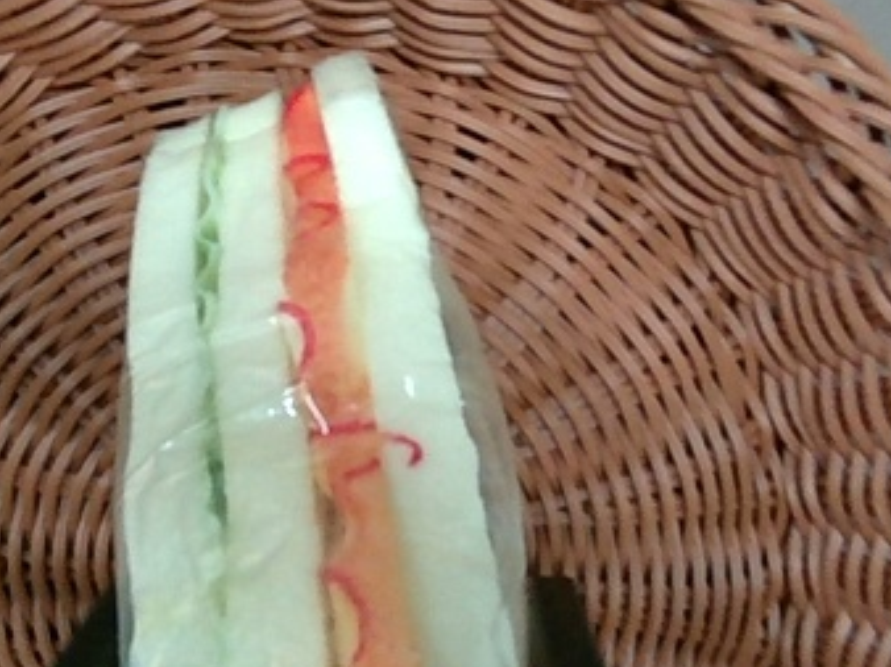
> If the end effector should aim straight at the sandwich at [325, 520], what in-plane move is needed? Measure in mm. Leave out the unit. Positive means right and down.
(-1, -30)
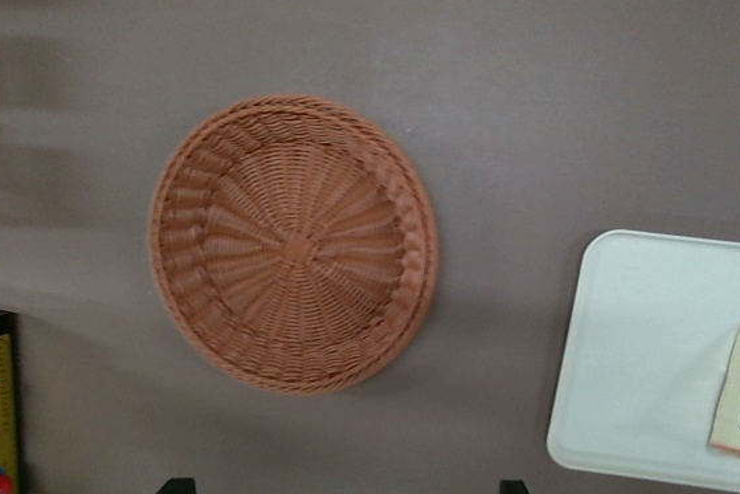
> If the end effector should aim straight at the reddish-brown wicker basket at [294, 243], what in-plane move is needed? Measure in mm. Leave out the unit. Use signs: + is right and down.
(-86, -71)
